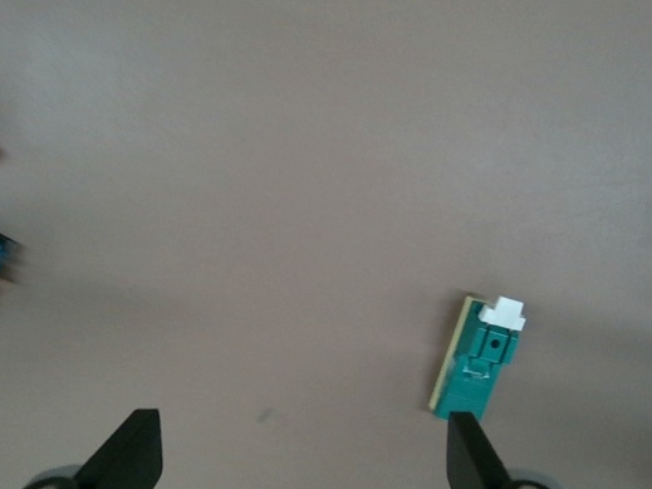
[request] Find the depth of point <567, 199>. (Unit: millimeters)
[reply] 476
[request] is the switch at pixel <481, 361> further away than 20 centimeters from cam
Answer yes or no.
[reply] yes
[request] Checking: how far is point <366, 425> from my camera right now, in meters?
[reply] 0.494
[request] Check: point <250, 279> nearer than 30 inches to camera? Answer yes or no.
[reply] yes
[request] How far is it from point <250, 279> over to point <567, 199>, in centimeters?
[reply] 32.1
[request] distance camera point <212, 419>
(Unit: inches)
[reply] 19.1
